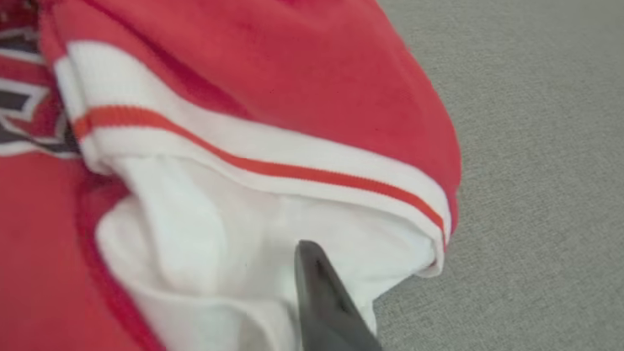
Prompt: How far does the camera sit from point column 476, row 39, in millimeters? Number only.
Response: 254

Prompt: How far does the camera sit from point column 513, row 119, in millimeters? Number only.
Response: 223

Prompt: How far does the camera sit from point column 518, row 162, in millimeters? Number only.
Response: 207

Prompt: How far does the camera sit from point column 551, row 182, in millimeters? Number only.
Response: 209

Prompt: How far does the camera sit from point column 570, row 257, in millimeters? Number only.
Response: 190

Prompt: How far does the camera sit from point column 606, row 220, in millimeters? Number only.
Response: 211

